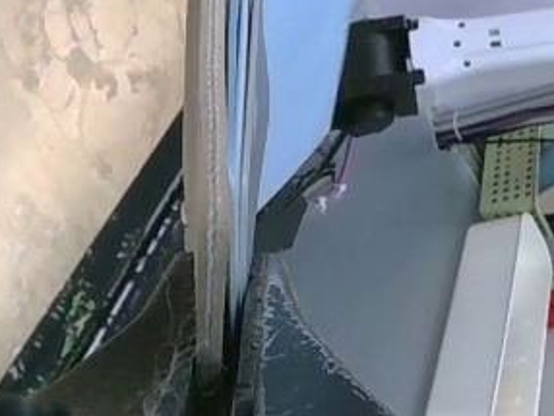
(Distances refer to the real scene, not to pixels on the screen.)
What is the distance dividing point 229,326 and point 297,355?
0.013 meters

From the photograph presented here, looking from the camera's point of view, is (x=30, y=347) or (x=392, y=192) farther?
(x=392, y=192)

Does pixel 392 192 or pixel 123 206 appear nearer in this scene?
pixel 123 206

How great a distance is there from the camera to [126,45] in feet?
1.863

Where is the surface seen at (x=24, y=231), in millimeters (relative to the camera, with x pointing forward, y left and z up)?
(467, 156, -14)

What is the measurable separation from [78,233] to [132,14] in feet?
0.606

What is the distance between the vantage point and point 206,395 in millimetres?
97

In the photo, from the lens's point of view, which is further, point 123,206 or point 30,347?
point 123,206

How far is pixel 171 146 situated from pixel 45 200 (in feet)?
0.434

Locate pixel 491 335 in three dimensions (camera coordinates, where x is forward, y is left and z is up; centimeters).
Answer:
(84.3, -23.5, -13.9)

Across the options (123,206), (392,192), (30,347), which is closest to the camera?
(30,347)

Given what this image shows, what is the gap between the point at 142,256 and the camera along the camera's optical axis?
21.45 inches

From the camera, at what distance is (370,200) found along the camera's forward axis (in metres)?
0.820

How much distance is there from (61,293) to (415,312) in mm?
472

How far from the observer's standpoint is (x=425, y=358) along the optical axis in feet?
2.794

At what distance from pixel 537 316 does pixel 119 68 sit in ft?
2.090

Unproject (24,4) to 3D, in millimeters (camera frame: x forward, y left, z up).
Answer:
(494, 169, 136)

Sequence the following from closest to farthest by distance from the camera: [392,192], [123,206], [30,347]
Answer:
[30,347] → [123,206] → [392,192]

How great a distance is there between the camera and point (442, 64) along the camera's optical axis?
57.3 cm

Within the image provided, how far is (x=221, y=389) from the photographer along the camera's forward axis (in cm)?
10.1

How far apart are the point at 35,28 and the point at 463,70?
0.314 meters

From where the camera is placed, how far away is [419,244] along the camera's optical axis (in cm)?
89.3

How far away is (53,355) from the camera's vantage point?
0.474 meters
